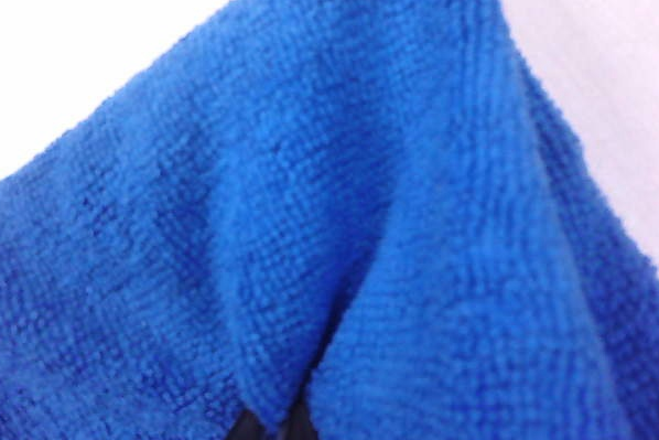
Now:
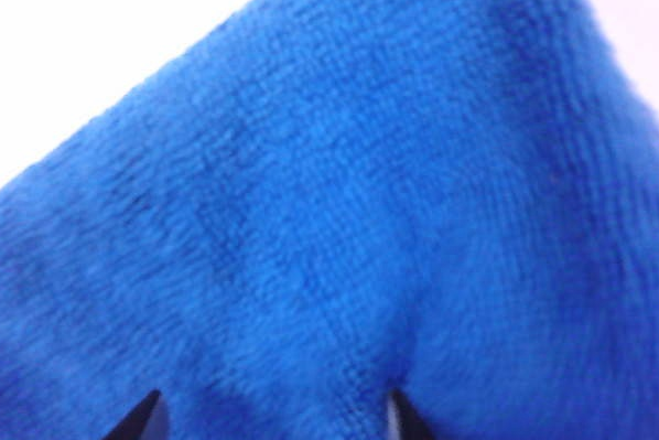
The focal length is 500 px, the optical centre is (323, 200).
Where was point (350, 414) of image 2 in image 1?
out of view
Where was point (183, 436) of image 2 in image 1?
out of view
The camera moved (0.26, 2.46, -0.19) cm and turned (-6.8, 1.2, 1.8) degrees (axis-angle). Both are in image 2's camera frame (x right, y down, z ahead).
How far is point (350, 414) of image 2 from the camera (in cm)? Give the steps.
In image 1: out of view, so can't triangulate
Depth ≈ 10.2 cm
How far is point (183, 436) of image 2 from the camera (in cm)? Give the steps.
In image 1: out of view, so can't triangulate
Depth ≈ 11.2 cm
